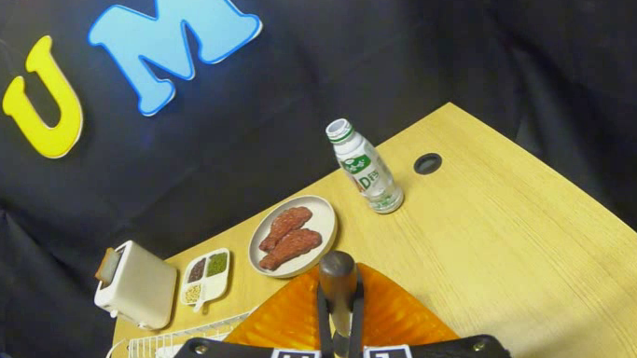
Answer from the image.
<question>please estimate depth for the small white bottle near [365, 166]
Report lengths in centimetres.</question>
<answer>44.3</answer>
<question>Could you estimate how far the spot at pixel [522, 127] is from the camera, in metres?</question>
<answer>0.694</answer>
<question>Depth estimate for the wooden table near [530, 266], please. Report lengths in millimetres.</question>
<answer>296</answer>
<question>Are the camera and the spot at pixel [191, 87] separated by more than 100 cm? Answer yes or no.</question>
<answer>No.</answer>
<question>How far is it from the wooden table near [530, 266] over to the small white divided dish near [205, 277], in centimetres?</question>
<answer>61.1</answer>
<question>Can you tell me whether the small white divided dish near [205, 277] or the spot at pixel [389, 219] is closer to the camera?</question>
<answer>spot at pixel [389, 219]</answer>
